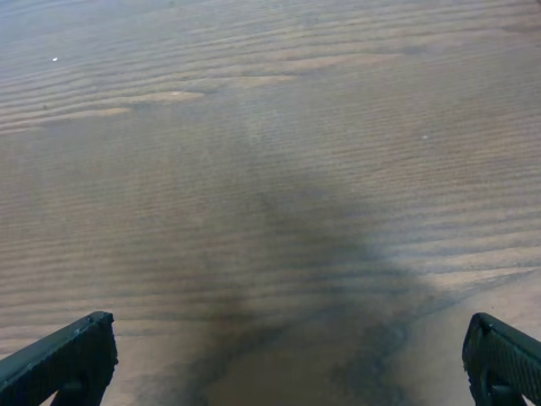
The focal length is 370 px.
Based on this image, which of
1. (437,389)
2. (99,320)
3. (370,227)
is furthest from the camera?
(370,227)

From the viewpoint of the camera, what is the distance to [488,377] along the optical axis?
0.269 feet

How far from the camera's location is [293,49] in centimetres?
30.6

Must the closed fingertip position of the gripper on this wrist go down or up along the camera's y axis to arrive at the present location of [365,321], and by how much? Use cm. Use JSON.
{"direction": "down", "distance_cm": 2.6}

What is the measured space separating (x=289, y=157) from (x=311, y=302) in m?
0.10

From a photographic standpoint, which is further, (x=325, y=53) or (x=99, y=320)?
(x=325, y=53)

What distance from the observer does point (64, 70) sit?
1.126 ft

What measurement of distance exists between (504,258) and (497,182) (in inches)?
1.94

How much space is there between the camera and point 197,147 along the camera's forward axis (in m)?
0.26

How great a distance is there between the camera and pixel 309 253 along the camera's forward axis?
0.679 feet

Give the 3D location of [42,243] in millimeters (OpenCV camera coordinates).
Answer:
(-148, 26, 242)

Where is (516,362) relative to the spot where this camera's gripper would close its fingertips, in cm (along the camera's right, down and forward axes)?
(4.8, -0.1, -2.3)

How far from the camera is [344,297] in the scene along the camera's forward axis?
7.50 inches

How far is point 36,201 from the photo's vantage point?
0.26 metres

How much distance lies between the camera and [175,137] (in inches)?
10.78

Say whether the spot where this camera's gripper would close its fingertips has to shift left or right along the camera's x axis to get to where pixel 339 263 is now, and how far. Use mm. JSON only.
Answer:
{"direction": "right", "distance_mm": 36}

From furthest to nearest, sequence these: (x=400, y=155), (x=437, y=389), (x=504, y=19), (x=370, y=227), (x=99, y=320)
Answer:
(x=504, y=19)
(x=400, y=155)
(x=370, y=227)
(x=437, y=389)
(x=99, y=320)

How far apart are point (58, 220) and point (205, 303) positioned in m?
0.13

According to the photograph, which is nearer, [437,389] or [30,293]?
[437,389]

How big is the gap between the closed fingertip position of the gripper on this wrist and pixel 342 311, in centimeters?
10.0

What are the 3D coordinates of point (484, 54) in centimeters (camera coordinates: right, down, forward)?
(16.1, -11.2, 26.8)

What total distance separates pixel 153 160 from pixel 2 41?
0.27 meters

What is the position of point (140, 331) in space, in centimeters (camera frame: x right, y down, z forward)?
(-7.0, 6.9, 20.0)

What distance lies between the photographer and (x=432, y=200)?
211 mm

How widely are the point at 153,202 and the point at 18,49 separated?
27.2 centimetres

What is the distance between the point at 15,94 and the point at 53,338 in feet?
1.12

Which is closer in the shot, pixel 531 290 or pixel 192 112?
pixel 531 290
